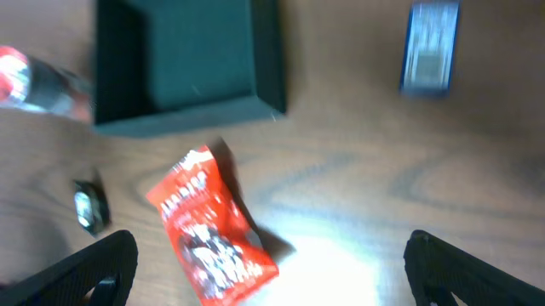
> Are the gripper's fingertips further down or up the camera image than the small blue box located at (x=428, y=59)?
down
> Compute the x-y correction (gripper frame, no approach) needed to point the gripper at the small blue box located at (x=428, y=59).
13.7 cm right, then 4.5 cm up
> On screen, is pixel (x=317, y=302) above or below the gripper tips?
below
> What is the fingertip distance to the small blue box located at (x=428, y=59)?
23.0 cm
